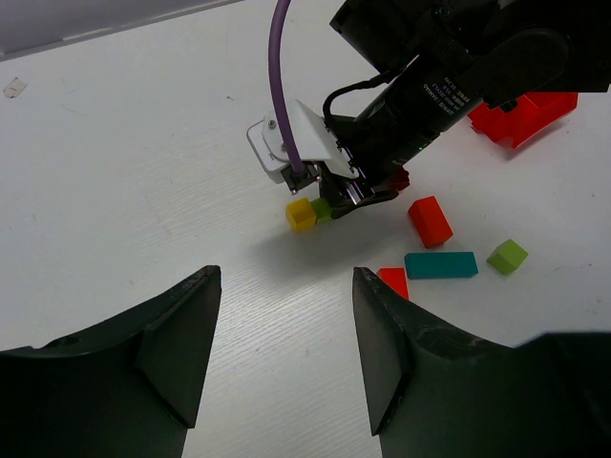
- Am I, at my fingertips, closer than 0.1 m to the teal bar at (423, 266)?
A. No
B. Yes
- A
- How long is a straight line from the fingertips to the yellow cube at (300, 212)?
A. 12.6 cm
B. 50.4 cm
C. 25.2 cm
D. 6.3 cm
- C
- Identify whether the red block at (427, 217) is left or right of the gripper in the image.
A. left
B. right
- B
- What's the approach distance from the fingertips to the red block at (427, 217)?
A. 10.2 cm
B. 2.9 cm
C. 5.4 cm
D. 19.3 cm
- D
